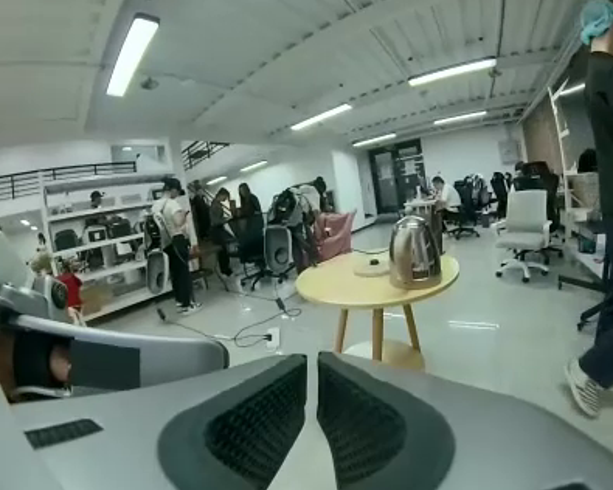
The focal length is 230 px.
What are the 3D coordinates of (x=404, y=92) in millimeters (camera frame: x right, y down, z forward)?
(1714, -2693, 3478)

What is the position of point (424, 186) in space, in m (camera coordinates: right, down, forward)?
(2.665, -1.310, 4.849)

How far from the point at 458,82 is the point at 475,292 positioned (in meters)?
3.85

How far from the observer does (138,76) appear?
2097 millimetres

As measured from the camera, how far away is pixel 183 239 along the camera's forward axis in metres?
2.37

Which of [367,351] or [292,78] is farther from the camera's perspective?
[292,78]

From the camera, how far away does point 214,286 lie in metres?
3.51

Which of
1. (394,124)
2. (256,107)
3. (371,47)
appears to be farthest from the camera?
(394,124)

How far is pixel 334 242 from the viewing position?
8.335 feet

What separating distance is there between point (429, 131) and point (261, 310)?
521.3 cm

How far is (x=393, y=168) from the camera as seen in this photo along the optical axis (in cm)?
515.4

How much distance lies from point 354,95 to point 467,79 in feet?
6.96

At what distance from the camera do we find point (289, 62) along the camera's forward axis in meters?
2.47

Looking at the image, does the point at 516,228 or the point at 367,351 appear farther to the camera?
the point at 516,228

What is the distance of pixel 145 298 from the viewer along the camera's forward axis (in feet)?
9.67

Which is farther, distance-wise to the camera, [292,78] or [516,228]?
[292,78]

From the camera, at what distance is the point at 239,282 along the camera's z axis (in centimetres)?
347.3

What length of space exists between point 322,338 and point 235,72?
10.873 ft

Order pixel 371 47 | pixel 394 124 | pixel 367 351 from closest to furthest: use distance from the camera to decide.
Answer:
pixel 367 351, pixel 371 47, pixel 394 124

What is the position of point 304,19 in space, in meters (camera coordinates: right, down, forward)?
(-0.032, -2.307, 1.819)

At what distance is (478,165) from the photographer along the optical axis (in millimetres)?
4355

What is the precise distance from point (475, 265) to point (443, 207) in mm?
1889

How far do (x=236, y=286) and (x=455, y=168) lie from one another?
5.12 metres
